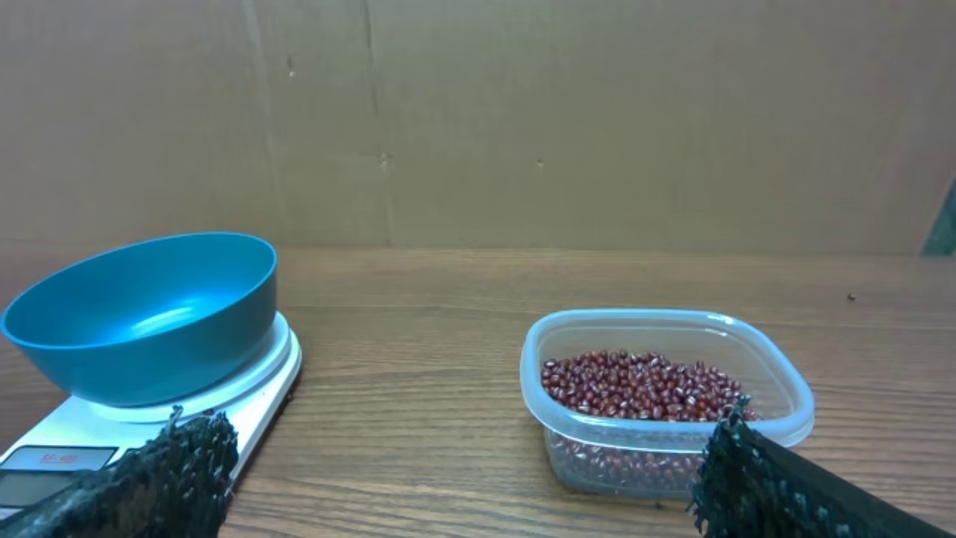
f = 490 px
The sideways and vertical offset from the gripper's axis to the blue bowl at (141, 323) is 276 millimetres left and 136 millimetres down.
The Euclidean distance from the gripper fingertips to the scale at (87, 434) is 348 millimetres.
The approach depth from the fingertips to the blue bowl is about 268 millimetres.
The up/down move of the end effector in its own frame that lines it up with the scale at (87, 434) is 162 millimetres down.
